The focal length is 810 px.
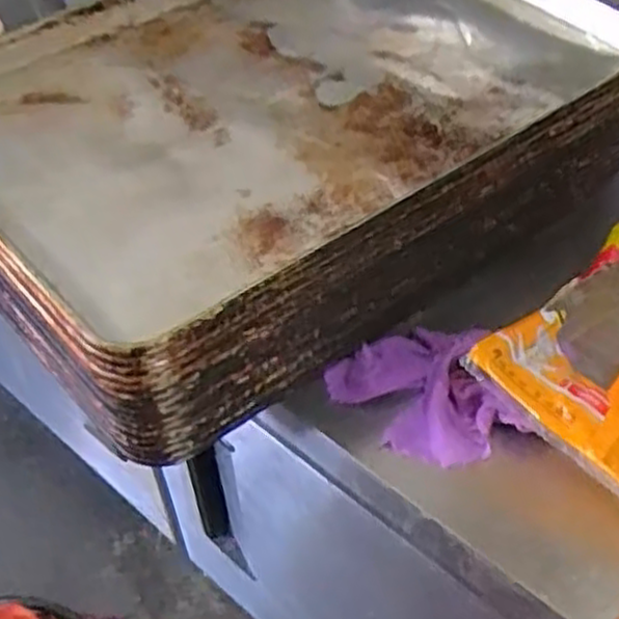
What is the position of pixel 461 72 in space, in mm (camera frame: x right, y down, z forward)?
(149, -230, 807)

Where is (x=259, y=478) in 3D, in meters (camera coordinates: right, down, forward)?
(-0.054, 0.183, 0.866)

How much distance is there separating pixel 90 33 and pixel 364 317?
37.8cm

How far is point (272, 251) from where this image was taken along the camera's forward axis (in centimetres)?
62.4

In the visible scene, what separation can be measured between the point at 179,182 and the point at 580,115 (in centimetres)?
35.2

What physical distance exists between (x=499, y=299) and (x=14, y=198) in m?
0.457

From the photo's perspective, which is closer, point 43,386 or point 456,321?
point 456,321

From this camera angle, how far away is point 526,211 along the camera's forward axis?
75.7 centimetres

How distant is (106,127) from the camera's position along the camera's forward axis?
2.370ft

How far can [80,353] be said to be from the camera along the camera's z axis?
1.790 feet

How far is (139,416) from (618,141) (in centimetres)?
54.0

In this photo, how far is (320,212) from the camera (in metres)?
0.653

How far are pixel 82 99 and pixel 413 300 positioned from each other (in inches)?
13.38

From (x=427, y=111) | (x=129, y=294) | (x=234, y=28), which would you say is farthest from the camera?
(x=234, y=28)

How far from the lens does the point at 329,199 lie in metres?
0.661

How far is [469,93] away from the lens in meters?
0.772

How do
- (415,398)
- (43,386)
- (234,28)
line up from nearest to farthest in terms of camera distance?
(415,398) < (234,28) < (43,386)

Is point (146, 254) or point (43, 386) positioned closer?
point (146, 254)

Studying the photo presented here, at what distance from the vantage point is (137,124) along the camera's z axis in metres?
0.725

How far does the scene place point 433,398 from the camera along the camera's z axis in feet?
2.141

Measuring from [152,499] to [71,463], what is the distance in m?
0.328

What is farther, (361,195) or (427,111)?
(427,111)

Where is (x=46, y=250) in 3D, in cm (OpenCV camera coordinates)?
(-19.1, -4.1, 60.7)
